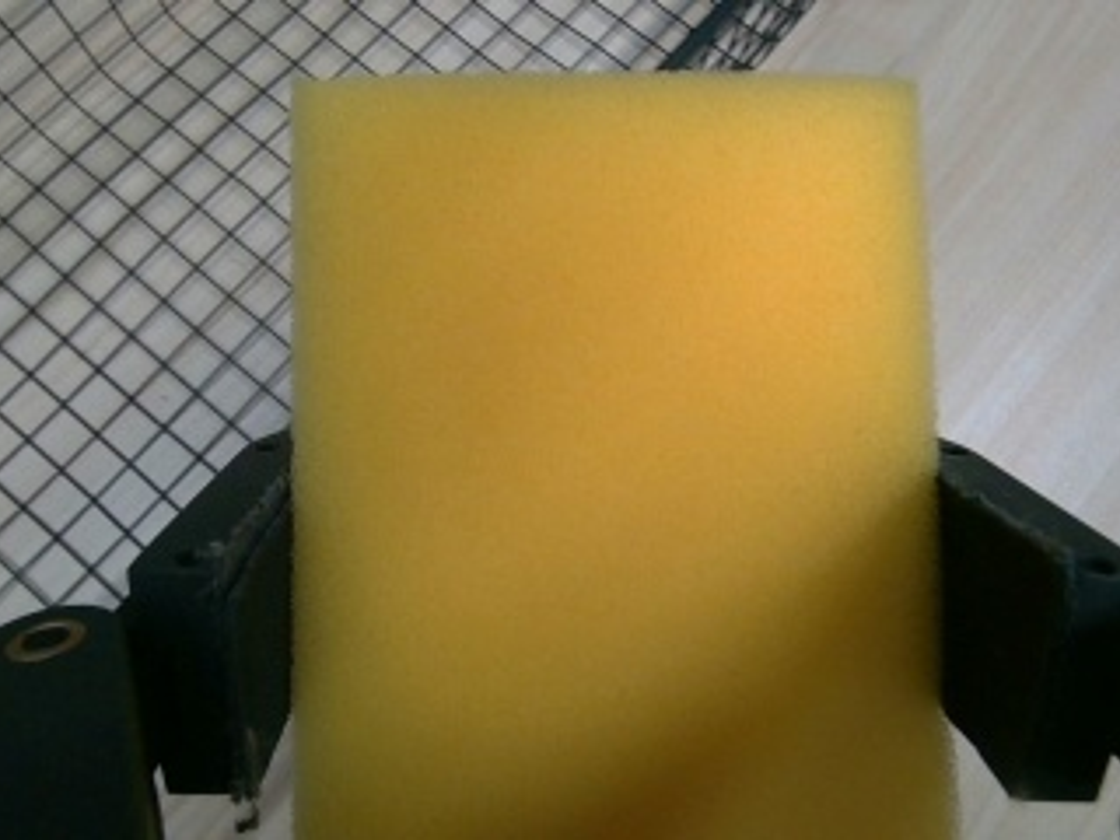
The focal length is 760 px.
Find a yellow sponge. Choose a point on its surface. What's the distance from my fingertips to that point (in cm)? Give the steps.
Where the fingertips would meet: pixel (601, 463), depth ~ 11.2 cm
Yellow sponge: pixel (614, 456), depth ~ 7.3 cm
Forward = object depth - fingertip depth = 7.3 - 11.2 = -3.9 cm
Right of the fingertips ~ -0.2 cm
Down from the fingertips ~ -0.3 cm
Total distance = sqrt(forward**2 + right**2 + down**2) = sqrt((-3.9)**2 + (-0.2)**2 + (-0.3)**2) = 3.9 cm
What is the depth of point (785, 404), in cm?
7.4
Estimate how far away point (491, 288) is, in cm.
7.2
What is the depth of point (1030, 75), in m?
0.24
